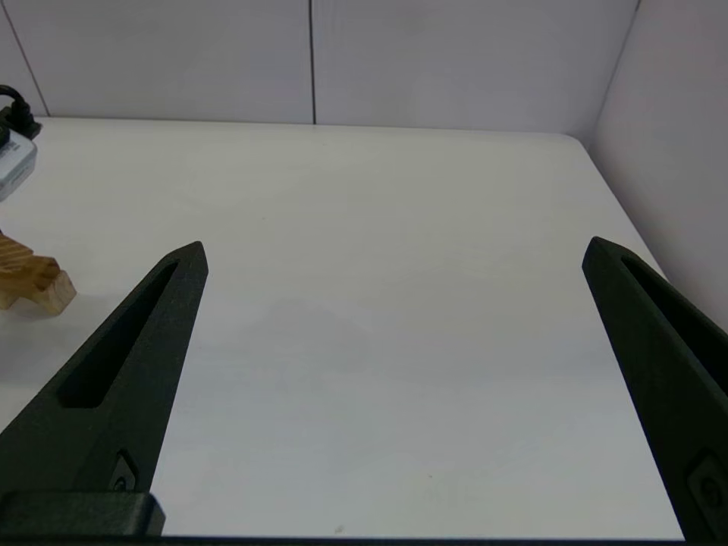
Q: How far into the scene is the point at <199, 149>, counting from the camera?
A. 1034 mm B. 631 mm
A: B
Q: In this picture, how far from the camera is the point at <333, 128>?
A. 377 mm B. 683 mm
A: B
Q: Judging from the image, how far is the point at <673, 412> from the point at <650, 127>?
A. 554 mm B. 131 mm C. 269 mm
A: A
Q: Estimate the distance between the camera and the point at <353, 433>.
A. 161 mm B. 330 mm C. 78 mm
A: B
Q: How far back from the lens is the point at <673, 412>?
A. 49 mm B. 88 mm
A: B
Q: Estimate depth: the point at <91, 119>.
A. 2395 mm B. 4463 mm C. 1285 mm D. 689 mm
A: D
Q: How far is the point at <650, 127> from me, looking through this camera?
A. 296 mm B. 161 mm C. 998 mm D. 543 mm
A: D
Q: Tell me the distance from the camera to the point at <2, 335>.
A. 811 mm B. 384 mm C. 86 mm D. 181 mm
A: B
